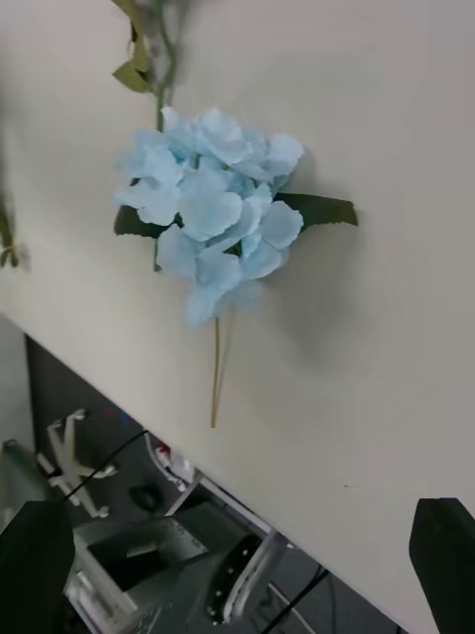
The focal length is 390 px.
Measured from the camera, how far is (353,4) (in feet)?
0.769

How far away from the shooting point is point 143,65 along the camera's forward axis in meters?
0.331

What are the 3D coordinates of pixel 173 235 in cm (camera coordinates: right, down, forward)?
(-3.5, -4.9, 23.1)

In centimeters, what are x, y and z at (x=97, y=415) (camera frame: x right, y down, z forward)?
(-78.0, 56.1, 224.1)

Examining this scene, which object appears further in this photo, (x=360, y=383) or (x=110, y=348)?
(x=110, y=348)

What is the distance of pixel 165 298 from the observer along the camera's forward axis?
1.365 feet

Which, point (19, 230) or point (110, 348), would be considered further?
point (19, 230)

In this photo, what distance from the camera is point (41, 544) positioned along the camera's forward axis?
0.271 ft

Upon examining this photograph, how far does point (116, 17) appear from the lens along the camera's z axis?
374mm

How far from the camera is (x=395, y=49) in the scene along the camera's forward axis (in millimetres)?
225

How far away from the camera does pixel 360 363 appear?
0.283m

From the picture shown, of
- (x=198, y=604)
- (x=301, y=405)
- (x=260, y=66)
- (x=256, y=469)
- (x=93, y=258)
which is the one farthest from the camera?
(x=198, y=604)

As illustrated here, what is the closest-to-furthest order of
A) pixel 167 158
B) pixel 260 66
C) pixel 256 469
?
pixel 167 158
pixel 260 66
pixel 256 469

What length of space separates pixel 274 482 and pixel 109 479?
2250 millimetres

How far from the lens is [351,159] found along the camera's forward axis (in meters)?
0.255

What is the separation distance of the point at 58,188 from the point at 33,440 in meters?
3.086

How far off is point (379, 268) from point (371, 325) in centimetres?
4.0

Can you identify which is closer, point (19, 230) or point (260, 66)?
point (260, 66)

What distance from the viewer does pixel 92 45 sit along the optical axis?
0.407 meters

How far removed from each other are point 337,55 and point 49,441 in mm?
3161

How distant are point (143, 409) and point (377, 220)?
0.365 m

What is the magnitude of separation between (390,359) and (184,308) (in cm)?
20.9

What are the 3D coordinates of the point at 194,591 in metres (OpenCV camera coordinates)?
(-0.055, 0.392, 0.552)
